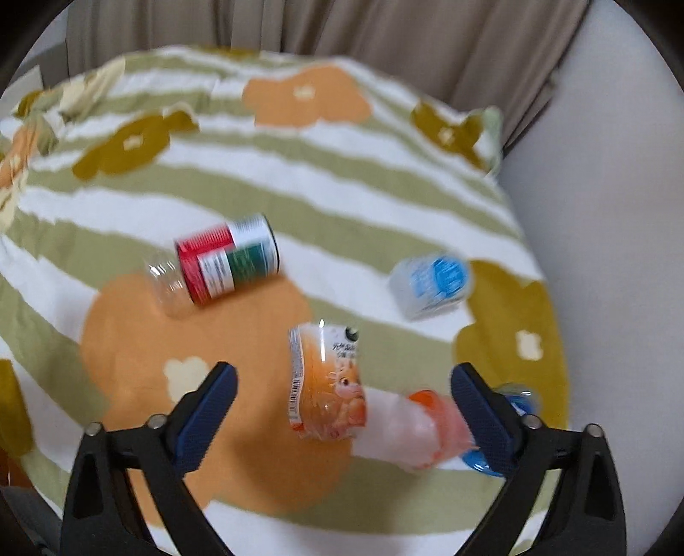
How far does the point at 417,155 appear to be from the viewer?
0.432 meters

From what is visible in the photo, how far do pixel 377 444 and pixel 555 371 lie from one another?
278 millimetres

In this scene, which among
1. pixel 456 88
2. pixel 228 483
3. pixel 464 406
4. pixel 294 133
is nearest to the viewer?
pixel 464 406

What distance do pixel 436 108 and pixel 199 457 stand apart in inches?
31.28

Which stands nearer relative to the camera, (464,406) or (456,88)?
(464,406)

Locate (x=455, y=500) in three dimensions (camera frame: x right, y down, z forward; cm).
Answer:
(10.7, 20.6, 17.5)

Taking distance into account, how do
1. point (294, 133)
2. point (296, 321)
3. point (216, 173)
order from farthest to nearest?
point (294, 133), point (216, 173), point (296, 321)

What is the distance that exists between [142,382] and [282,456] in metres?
0.129

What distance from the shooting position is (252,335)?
0.211 metres

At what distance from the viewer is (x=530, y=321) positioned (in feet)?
1.004

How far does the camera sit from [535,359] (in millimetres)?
273

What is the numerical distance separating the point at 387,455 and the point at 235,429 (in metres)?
0.128

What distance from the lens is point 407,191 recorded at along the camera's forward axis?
0.377m

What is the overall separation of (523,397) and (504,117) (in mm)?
955

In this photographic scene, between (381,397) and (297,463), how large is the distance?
9.3 cm

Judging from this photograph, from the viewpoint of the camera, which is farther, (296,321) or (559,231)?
(559,231)

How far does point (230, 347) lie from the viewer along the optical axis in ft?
0.655

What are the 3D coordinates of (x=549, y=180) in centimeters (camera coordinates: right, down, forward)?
(60.4, -31.9, 55.0)

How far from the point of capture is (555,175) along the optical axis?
520 mm

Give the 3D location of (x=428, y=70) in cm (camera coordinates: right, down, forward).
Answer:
(28.9, -74.8, 63.7)

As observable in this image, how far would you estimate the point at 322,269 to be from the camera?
0.881 feet

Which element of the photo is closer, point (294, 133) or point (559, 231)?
point (294, 133)

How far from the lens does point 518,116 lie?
0.614 metres
